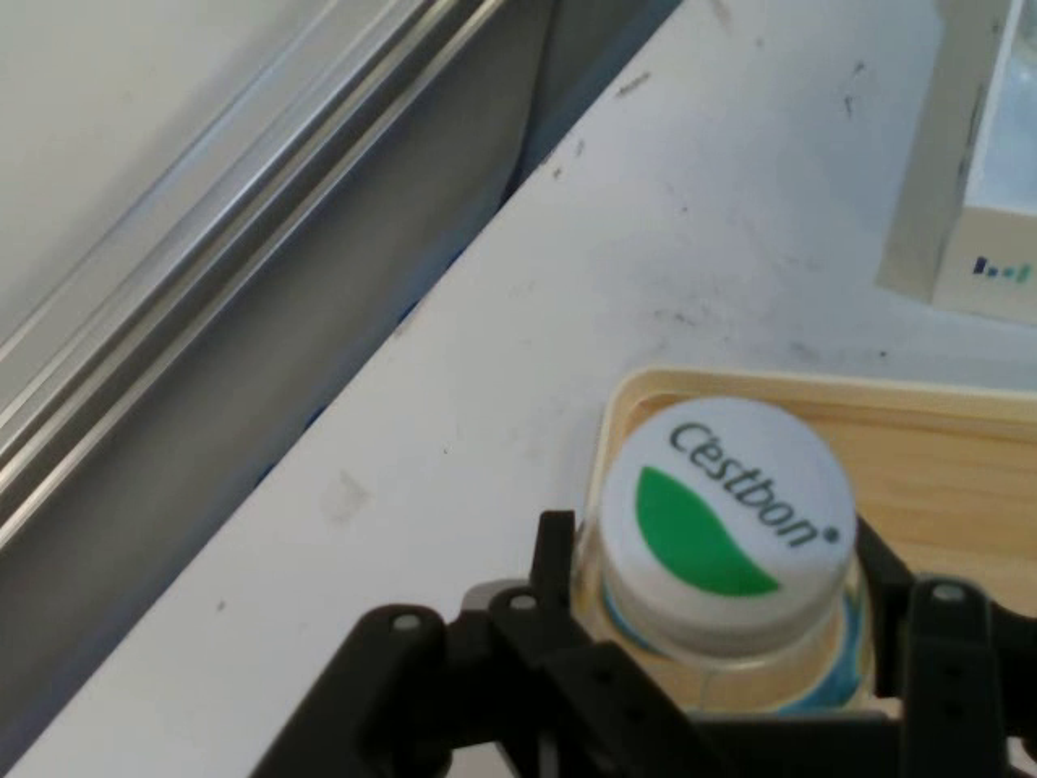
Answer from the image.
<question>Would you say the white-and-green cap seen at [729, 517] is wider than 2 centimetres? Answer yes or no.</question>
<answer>Yes</answer>
